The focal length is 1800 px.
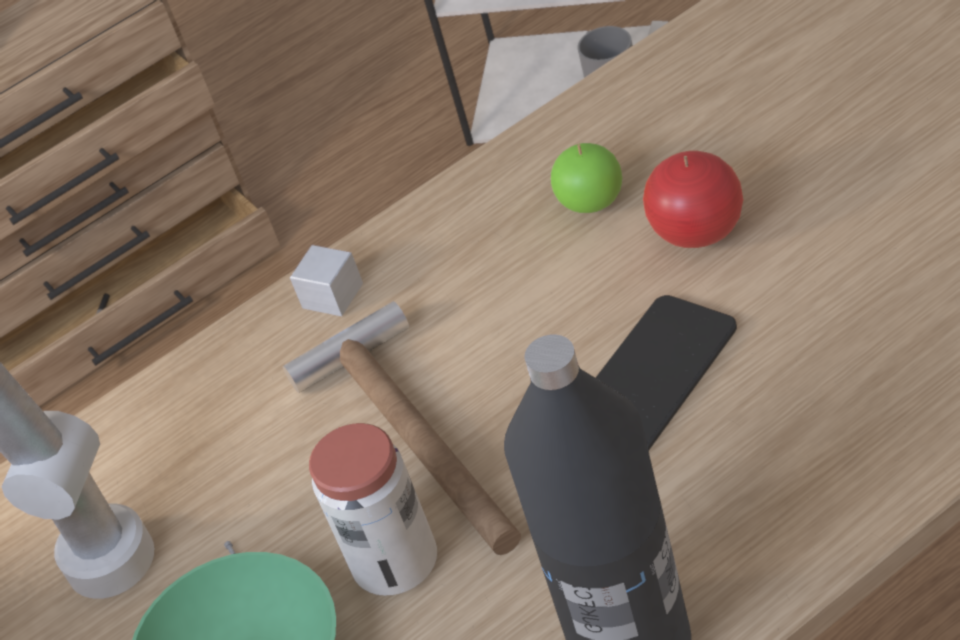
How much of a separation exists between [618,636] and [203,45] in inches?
84.22

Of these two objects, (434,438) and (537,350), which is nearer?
(537,350)

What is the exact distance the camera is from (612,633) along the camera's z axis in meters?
1.202

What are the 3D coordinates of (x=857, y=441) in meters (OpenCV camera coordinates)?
(0.286, 0.092, 1.364)

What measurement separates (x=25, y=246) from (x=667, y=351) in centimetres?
132.1

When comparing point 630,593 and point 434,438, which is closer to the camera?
point 630,593

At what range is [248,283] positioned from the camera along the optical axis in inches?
106.21

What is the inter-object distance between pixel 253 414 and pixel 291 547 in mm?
152

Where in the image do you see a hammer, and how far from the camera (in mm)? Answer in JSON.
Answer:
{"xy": [403, 417], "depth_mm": 1446}

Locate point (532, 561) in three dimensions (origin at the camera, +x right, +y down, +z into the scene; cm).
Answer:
(4.0, 18.2, 135.3)

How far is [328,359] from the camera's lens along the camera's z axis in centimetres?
151.5

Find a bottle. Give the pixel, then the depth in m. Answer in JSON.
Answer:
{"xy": [592, 503], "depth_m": 1.102}

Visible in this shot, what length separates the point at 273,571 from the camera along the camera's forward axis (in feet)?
4.448

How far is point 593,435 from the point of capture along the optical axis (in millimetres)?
1084

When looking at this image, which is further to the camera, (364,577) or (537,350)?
(364,577)

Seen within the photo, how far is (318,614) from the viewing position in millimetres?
1332

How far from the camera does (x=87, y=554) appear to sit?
139.8 cm

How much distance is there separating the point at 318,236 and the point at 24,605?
4.453 ft

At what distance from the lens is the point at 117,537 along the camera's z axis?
1406mm
